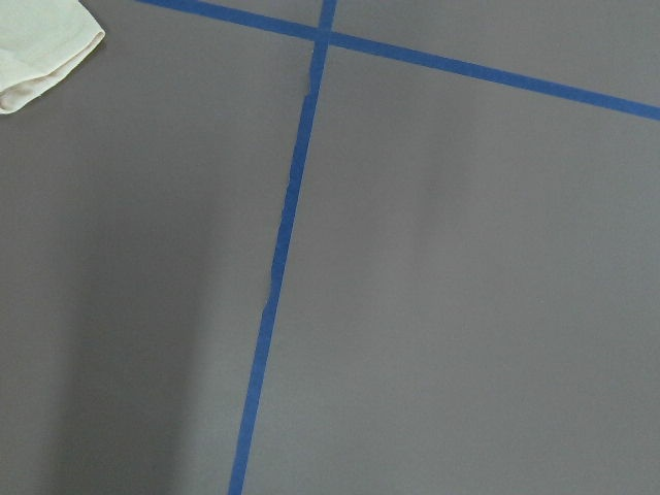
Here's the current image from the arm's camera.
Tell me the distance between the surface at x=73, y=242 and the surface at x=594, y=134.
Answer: 15.7 inches
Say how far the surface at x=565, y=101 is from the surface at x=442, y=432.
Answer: 10.8 inches
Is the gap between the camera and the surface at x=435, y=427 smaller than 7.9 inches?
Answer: nope
